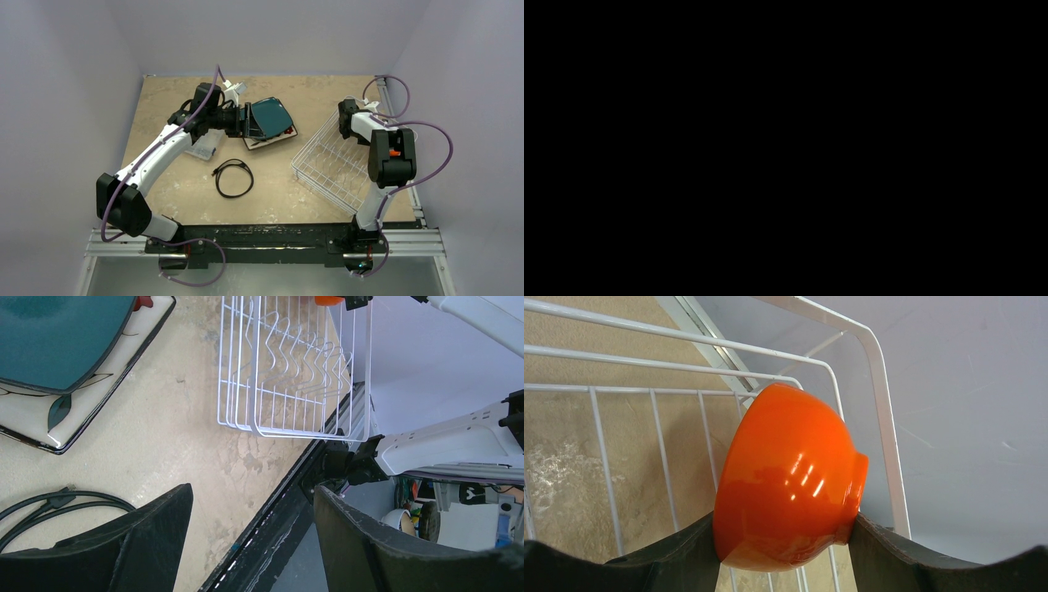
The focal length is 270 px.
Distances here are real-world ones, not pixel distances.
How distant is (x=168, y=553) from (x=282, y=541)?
43.2cm

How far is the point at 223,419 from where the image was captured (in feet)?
1.372

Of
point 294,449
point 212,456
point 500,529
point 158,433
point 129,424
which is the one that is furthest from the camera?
point 500,529

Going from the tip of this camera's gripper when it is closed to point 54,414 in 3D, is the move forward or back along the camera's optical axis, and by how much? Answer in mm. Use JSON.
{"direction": "forward", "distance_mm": 85}

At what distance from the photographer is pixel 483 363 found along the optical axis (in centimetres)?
56.4

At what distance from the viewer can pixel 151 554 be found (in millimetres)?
94

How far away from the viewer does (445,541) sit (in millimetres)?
2077

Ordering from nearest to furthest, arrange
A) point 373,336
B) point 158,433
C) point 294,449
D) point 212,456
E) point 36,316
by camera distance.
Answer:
point 36,316 < point 158,433 < point 212,456 < point 294,449 < point 373,336

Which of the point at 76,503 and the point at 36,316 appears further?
the point at 76,503

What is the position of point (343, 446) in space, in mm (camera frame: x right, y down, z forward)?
(196, 6, 665)

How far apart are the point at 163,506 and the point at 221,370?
32.2 centimetres

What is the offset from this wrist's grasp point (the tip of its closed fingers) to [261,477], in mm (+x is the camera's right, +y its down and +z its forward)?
(1, 34, 331)

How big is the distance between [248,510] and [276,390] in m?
0.221

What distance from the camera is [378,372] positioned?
71.5cm

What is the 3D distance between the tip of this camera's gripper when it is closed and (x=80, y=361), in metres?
0.205

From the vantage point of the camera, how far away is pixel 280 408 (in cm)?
50.3

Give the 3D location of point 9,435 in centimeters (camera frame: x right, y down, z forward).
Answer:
(-20.5, -0.8, 21.2)

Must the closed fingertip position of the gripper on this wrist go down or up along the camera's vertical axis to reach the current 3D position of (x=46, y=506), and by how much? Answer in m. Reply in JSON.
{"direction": "down", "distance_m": 0.036}

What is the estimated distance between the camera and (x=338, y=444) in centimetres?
64.6

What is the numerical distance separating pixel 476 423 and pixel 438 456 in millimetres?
69

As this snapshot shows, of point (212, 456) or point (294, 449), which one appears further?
point (294, 449)

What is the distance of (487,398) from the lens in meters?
0.600

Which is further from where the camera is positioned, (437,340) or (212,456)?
(437,340)

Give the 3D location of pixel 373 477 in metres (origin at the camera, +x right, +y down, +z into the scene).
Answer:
(0.206, 0.062, 0.503)

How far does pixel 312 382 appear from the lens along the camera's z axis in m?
0.575

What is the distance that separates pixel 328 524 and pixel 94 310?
277 millimetres

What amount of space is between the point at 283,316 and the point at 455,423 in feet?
1.145
